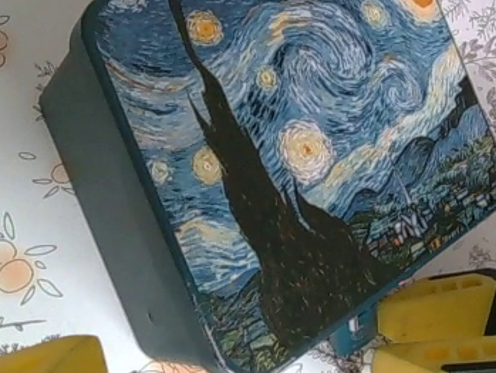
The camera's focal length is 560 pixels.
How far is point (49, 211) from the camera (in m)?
0.21
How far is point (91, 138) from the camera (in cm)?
18.4
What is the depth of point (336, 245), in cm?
19.8
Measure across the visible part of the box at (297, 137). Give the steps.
Actual size ≈ 18.1 cm
Edges: (89, 225), (463, 69)
Apparent size = sqrt((463 - 89)^2 + (225 - 69)^2) = 405 px
